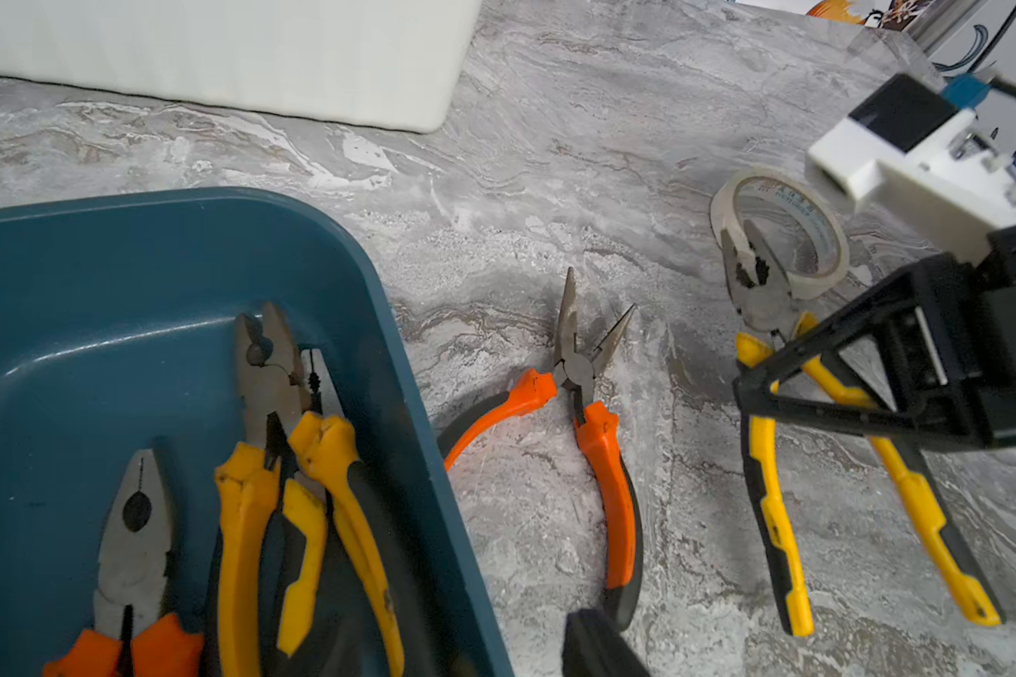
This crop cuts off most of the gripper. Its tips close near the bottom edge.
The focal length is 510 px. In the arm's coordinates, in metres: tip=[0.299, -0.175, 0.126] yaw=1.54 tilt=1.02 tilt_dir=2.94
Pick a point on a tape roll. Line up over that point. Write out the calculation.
Tape roll: at (781, 197)
Spot straight below the gripper: (401, 654)
Offset right in the picture ≈ 0.268 m
Offset up in the picture ≈ 0.276 m
Picture right, in the arm's axes = (cos(yaw), sin(yaw)) = (cos(1.54), sin(1.54)) = (0.031, 1.000)
Picture up, in the arm's axes = (-sin(yaw), cos(yaw)) = (-1.000, 0.031)
Move = offset right × picture right + offset up × picture up = 0.268 × (0.031, 1.000) + 0.276 × (-1.000, 0.031) = (-0.268, 0.277) m
Target = tip + move = (0.299, -0.175) + (-0.268, 0.277) = (0.031, 0.102) m
Length of the move = √((-0.268)² + 0.277²) = 0.385 m
Lined up to begin with (within 0.02 m)? 0.385 ≥ 0.02, so no
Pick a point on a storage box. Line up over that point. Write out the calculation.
Storage box: at (0, 292)
Spot straight below the gripper: (401, 654)
Offset right in the picture ≈ -0.147 m
Offset up in the picture ≈ 0.104 m
Picture right, in the arm's axes = (cos(yaw), sin(yaw)) = (cos(1.54), sin(1.54)) = (0.031, 1.000)
Picture up, in the arm's axes = (-sin(yaw), cos(yaw)) = (-1.000, 0.031)
Move = offset right × picture right + offset up × picture up = -0.147 × (0.031, 1.000) + 0.104 × (-1.000, 0.031) = (-0.109, -0.144) m
Target = tip + move = (0.299, -0.175) + (-0.109, -0.144) = (0.190, -0.319) m
Length of the move = √((-0.109)² + (-0.144)²) = 0.181 m
Lined up to begin with (within 0.02 m)? 0.181 ≥ 0.02, so no
